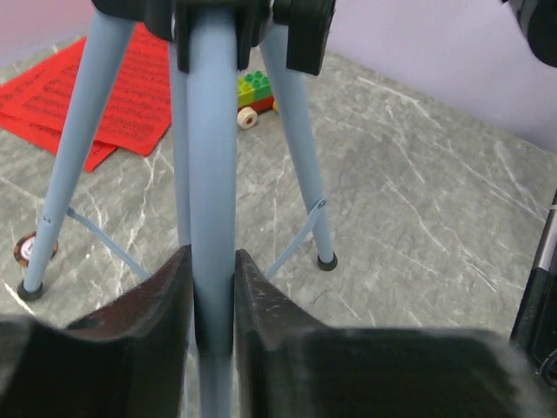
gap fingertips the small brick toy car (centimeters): 39
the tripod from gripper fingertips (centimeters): 8
